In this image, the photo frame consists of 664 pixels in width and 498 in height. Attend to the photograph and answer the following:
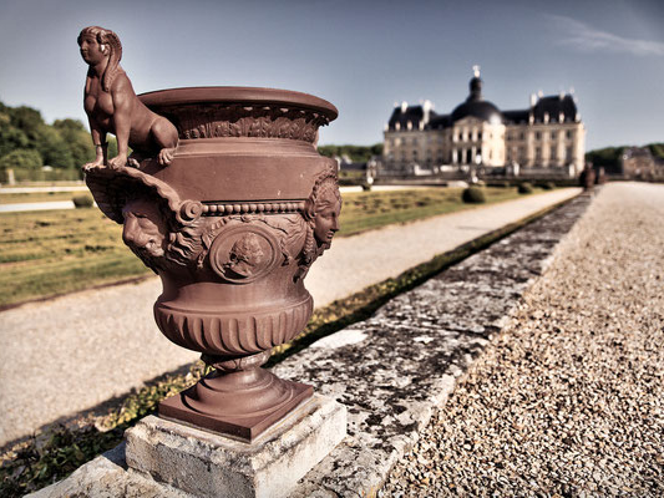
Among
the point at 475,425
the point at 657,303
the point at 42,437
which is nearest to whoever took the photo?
the point at 475,425

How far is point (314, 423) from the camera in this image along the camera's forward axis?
5.29 ft

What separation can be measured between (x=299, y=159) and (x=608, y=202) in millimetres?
17675

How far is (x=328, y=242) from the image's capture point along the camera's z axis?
1.71 m

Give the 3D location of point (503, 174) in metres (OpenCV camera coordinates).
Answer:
(20.01, -8.64, 56.30)

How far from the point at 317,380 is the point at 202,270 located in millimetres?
1016

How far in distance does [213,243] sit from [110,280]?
5.36 m

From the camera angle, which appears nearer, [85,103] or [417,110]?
[85,103]

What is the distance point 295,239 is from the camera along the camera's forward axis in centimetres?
153

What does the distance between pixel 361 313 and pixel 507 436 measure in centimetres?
236

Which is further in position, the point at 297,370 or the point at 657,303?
the point at 657,303

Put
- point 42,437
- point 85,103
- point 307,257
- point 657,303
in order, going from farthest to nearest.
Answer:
1. point 657,303
2. point 42,437
3. point 307,257
4. point 85,103

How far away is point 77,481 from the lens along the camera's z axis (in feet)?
4.95

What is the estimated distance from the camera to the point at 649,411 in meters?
2.17

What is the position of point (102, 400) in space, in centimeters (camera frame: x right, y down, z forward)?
(-151, 100, 312)

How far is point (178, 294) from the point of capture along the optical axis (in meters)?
1.56

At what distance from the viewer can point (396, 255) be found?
319 inches

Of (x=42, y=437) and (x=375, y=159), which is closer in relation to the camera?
(x=42, y=437)

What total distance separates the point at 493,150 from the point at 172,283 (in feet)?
228

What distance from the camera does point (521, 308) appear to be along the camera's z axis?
369 cm

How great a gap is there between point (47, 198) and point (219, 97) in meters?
24.3

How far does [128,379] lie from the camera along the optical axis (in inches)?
135

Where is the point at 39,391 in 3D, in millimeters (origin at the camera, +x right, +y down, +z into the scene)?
(-2028, 988, 3265)
